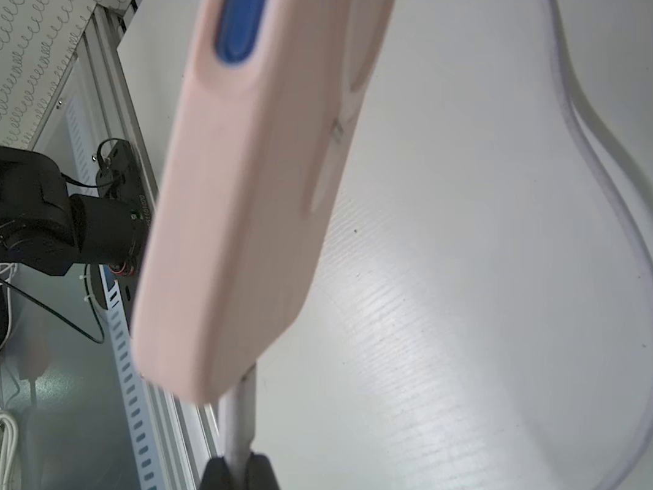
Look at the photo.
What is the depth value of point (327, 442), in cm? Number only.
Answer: 26.4
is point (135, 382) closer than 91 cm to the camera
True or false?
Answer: True
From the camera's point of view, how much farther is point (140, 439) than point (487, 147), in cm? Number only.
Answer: 14.4
